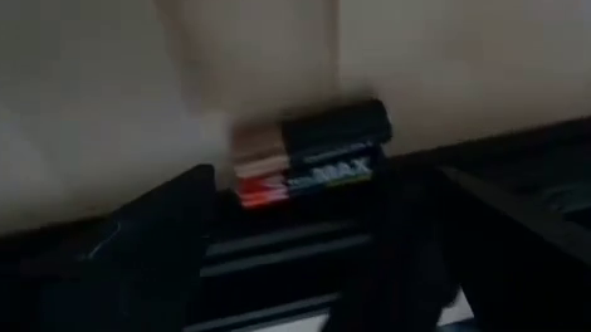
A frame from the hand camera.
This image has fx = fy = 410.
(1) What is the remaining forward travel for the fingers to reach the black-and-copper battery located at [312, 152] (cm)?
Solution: 1.7 cm
